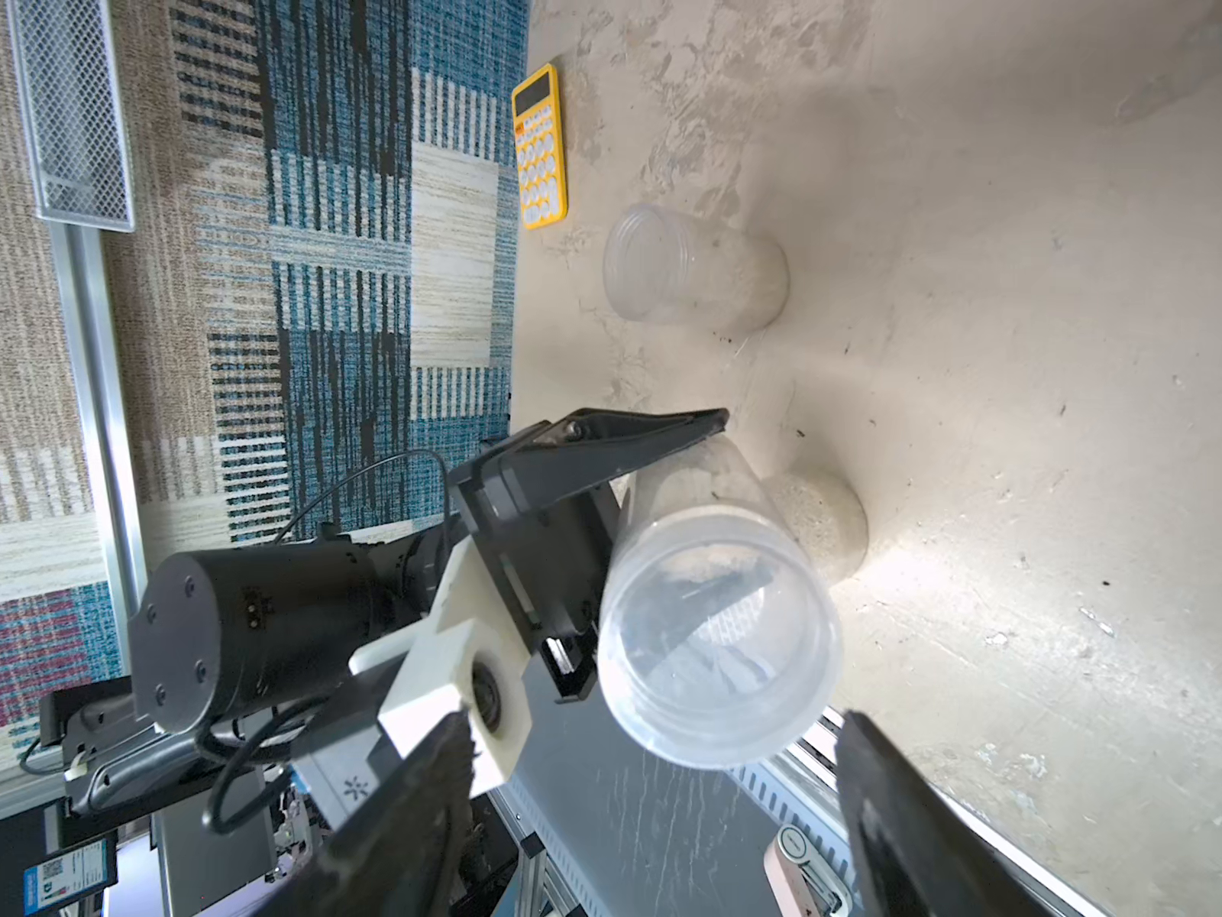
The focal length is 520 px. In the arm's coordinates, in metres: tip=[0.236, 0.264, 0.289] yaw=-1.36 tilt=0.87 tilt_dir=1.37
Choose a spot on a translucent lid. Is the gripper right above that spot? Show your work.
Translucent lid: pixel (718, 635)
Going straight down, the gripper lands at: (759, 682)
Error right in the image ≈ -0.008 m
Error up in the image ≈ 0.009 m
Image right, in the arm's axes = (cos(yaw), sin(yaw)) = (cos(-1.36), sin(-1.36)) = (0.209, -0.978)
Image up, in the arm's axes = (-sin(yaw), cos(yaw)) = (0.978, 0.209)
Move = error right × image right + error up × image up = -0.008 × (0.209, -0.978) + 0.009 × (0.978, 0.209) = (0.007, 0.010) m
Target = tip + move = (0.236, 0.264) + (0.007, 0.010) = (0.243, 0.274) m
Length of the move = √(0.007² + 0.010²) = 0.012 m
Lined up (within 0.02 m)? 0.012 < 0.02, so yes
